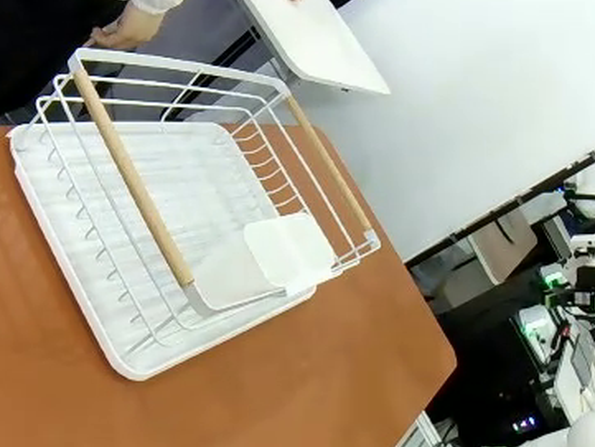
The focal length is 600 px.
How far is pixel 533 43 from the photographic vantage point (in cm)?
156.7

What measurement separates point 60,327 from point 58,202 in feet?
0.49

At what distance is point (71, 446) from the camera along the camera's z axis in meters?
0.48

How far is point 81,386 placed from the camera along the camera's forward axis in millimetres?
524

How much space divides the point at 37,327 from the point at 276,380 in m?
0.33

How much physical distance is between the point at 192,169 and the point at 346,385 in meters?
0.39

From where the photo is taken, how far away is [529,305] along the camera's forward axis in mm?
2134

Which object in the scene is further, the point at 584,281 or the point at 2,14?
the point at 584,281

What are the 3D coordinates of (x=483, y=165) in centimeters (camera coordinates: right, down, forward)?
(54.5, -17.8, 170.2)

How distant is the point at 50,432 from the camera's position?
0.47 m

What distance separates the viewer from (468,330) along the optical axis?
210.3 centimetres

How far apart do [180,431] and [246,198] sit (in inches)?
16.23

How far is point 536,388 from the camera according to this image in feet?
6.55

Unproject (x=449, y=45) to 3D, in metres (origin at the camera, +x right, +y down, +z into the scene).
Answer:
(0.441, -0.532, 1.678)

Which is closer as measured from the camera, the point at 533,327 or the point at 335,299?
the point at 335,299

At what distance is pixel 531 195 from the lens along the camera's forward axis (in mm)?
1659

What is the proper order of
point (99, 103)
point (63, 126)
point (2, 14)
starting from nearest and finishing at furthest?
point (99, 103), point (63, 126), point (2, 14)

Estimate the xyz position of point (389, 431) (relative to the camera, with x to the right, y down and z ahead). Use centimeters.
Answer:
(14.4, 31.8, 87.5)

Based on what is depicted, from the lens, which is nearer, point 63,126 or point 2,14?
point 63,126

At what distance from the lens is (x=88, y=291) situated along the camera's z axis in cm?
58.6

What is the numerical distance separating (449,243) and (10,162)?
1432 millimetres

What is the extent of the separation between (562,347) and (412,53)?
3.999ft

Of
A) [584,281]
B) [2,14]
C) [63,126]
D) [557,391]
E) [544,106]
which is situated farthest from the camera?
[557,391]
